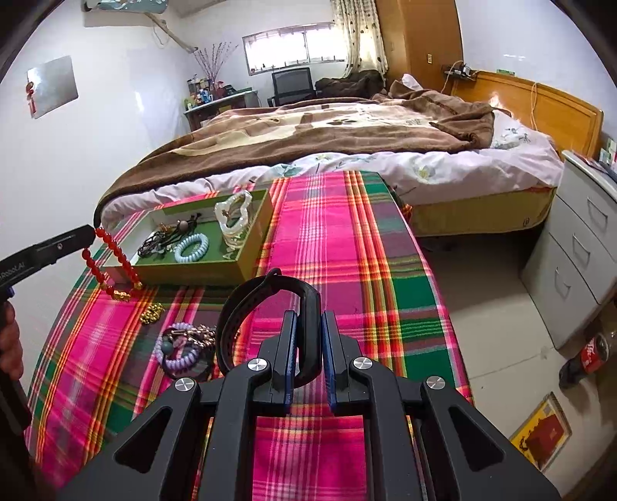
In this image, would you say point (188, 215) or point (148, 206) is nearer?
point (188, 215)

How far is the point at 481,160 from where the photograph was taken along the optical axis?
526 mm

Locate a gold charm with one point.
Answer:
(119, 295)

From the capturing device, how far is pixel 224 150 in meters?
0.820

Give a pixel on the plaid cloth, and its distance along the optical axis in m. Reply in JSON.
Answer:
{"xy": [328, 239], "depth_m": 0.275}

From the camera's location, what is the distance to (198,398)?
6.3cm

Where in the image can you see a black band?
[266,308]

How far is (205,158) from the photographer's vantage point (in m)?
0.766

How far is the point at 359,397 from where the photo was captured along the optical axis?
0.066 metres

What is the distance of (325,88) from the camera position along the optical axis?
1.901m

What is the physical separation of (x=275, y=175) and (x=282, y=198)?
0.257m

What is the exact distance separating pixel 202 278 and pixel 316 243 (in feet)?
0.441

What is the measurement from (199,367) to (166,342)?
0.134 feet

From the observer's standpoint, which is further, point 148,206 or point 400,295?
point 148,206

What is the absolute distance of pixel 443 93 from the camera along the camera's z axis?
1339 millimetres

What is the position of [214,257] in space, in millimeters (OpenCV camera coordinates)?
(-115, -2, 282)

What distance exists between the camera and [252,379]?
7.1 centimetres

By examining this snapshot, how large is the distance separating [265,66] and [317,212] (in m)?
2.790

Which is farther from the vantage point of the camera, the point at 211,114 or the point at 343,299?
the point at 211,114

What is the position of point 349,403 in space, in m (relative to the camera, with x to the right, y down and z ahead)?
(0.014, 0.046, 0.065)
